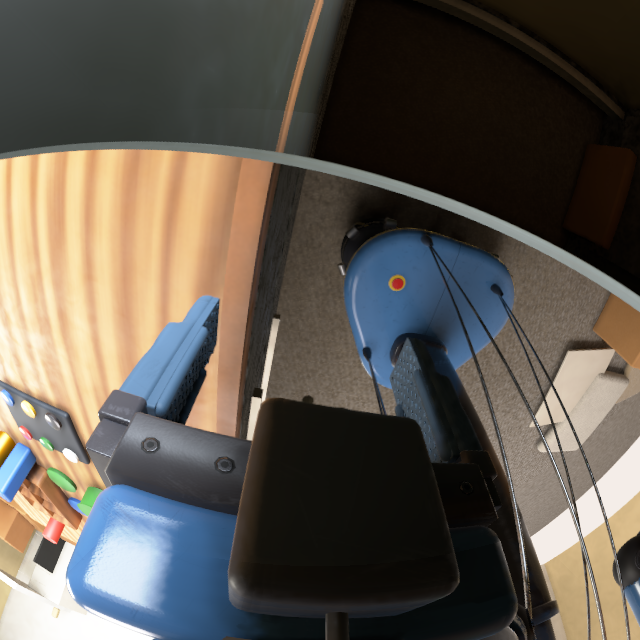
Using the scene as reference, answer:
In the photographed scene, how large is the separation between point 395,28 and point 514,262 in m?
0.976

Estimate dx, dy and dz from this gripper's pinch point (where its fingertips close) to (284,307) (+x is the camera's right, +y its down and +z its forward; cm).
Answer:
(-13.0, -5.8, 102.9)

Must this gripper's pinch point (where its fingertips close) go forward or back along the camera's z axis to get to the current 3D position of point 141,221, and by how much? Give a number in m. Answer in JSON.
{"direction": "forward", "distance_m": 0.059}

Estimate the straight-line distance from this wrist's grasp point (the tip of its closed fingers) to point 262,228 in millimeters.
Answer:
95

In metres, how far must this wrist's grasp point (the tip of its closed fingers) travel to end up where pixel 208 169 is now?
0.148

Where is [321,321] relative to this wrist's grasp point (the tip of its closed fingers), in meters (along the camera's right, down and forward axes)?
(0.011, -0.005, 1.058)

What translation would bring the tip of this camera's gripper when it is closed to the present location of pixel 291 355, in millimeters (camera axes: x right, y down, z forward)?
(-114, 137, 1138)

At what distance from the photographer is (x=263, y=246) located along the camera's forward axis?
23.7 cm

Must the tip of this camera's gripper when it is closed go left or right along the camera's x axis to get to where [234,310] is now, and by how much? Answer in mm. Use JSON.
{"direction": "left", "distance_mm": 59}

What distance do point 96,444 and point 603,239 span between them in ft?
4.300

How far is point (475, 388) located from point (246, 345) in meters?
1.440

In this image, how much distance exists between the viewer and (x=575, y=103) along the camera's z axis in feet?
2.381

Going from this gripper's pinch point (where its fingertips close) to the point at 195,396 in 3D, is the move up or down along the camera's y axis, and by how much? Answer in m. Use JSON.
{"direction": "down", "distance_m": 0.021}

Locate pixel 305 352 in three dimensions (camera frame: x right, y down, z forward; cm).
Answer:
(-6.0, 13.4, 128.8)

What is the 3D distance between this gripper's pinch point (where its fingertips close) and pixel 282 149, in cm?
14.0

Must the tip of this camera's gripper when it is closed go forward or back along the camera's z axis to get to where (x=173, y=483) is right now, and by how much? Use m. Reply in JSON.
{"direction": "back", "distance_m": 0.104}

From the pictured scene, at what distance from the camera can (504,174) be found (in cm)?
91.2

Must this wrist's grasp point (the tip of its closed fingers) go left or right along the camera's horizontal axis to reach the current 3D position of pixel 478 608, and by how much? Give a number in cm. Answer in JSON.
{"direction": "right", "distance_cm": 3.7}

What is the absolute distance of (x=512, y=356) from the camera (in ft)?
4.276

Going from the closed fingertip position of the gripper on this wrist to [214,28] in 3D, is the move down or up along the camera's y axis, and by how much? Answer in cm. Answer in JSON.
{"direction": "up", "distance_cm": 7.2}
